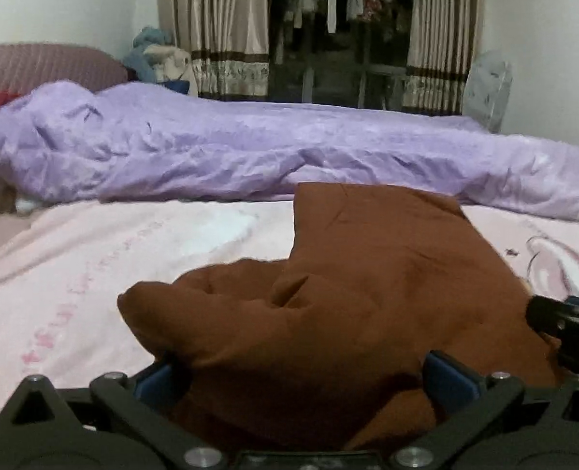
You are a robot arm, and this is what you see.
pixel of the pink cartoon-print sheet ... column 36, row 290
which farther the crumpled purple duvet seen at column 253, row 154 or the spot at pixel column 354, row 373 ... The crumpled purple duvet seen at column 253, row 154.
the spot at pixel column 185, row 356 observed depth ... 12 centimeters.
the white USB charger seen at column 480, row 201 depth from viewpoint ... No white USB charger in view.
